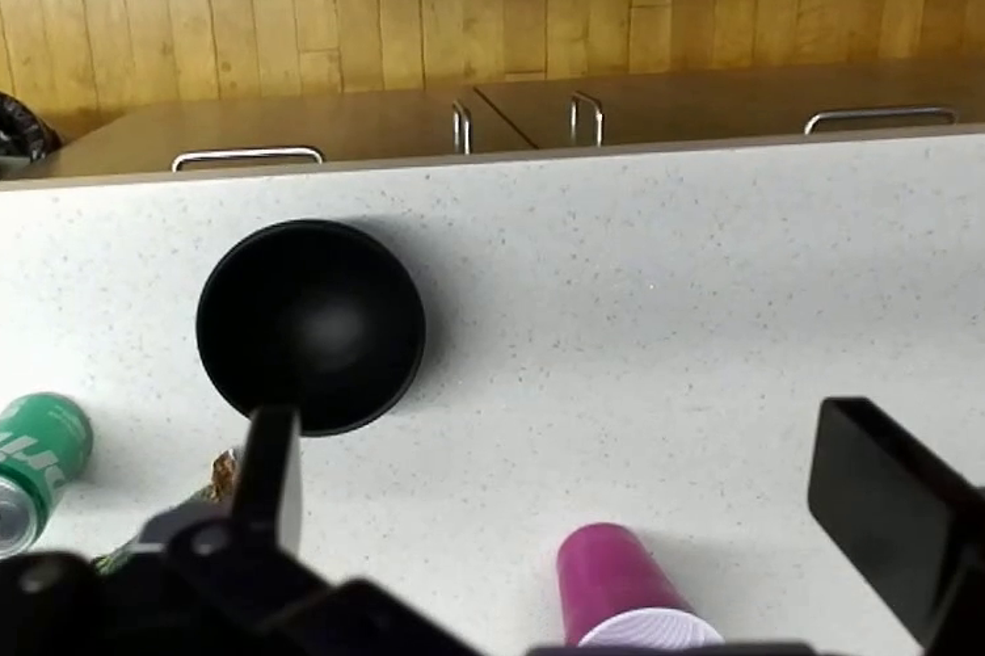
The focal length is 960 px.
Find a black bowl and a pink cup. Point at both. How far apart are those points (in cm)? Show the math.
Black bowl: pixel (311, 326), depth ≈ 56.4 cm
Pink cup: pixel (617, 588), depth ≈ 55.7 cm
Gap across the image ≈ 23.4 cm
Depth gap = 56.4 - 55.7 = 0.7 cm
Total distance = √(gap across the image² + depth gap²) = √(23.4² + 0.7²) = 23.4 cm
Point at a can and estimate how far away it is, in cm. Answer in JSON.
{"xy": [21, 467], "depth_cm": 51.2}
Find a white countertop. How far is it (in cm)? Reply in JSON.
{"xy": [710, 293], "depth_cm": 57.2}
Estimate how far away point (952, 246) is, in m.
0.564
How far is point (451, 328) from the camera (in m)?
0.577
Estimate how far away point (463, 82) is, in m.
1.365
